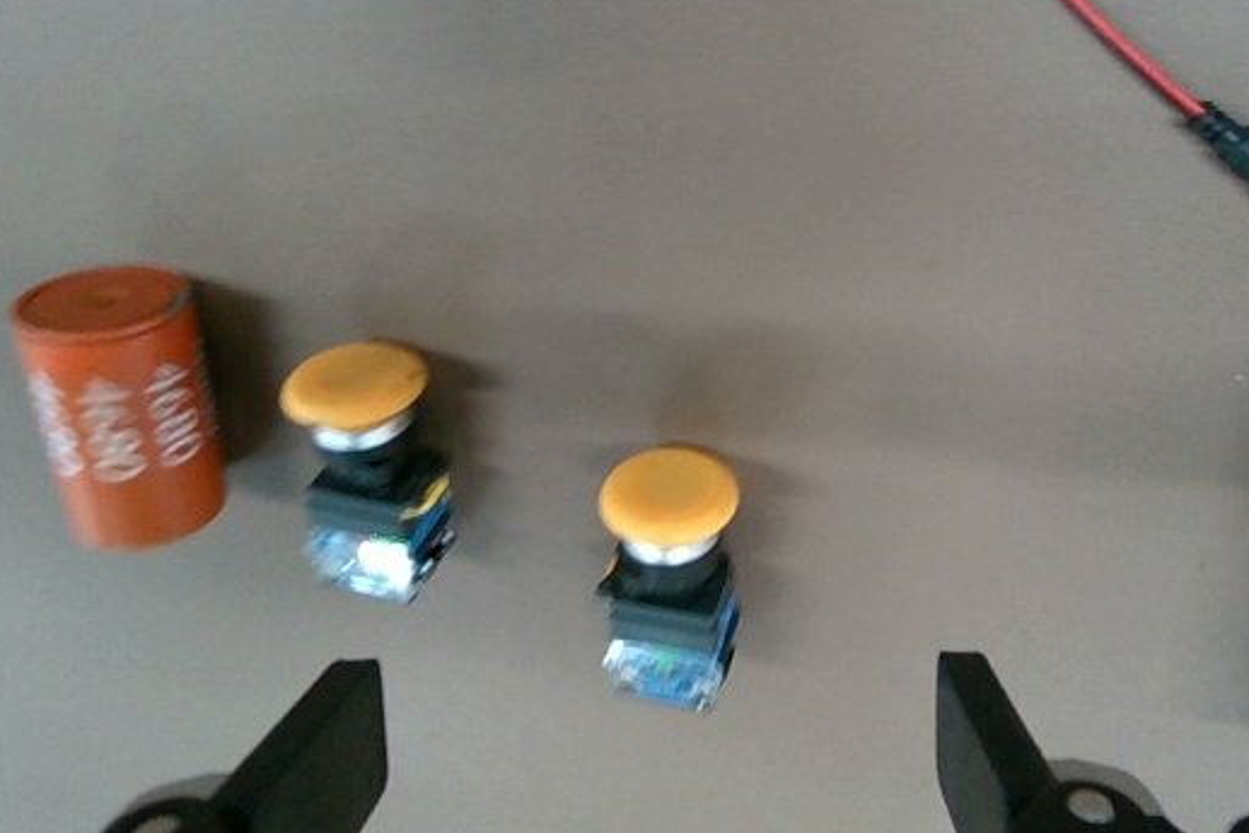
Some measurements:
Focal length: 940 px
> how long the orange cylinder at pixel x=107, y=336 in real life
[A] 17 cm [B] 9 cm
[B] 9 cm
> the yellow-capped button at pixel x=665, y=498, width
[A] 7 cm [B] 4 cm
[B] 4 cm
